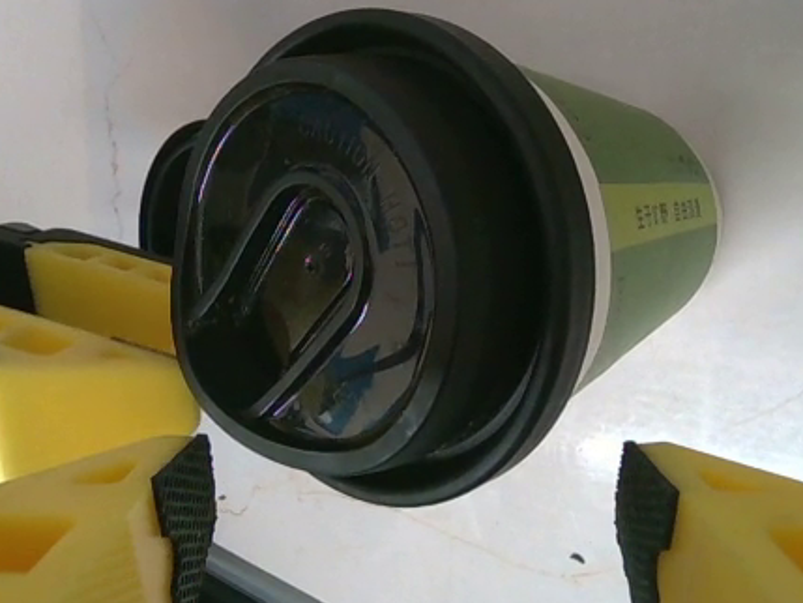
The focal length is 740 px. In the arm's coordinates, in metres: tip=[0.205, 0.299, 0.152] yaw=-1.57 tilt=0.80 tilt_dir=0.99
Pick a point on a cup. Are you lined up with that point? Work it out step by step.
Cup: pixel (429, 270)
Going straight down, the gripper lands at: (529, 422)
Error right in the image ≈ -0.008 m
Error up in the image ≈ 0.024 m
Image right, in the arm's axes = (cos(yaw), sin(yaw)) = (cos(-1.57), sin(-1.57)) = (0.001, -1.000)
Image up, in the arm's axes = (-sin(yaw), cos(yaw)) = (1.000, 0.001)
Move = error right · image right + error up · image up = -0.008 · (0.001, -1.000) + 0.024 · (1.000, 0.001) = (0.024, 0.008) m
Goal = tip + move = (0.205, 0.299) + (0.024, 0.008) = (0.229, 0.307) m
Distance to move = √(0.024² + 0.008²) = 0.025 m
Lined up (within 0.02 m)? 0.025 ≥ 0.02, so no
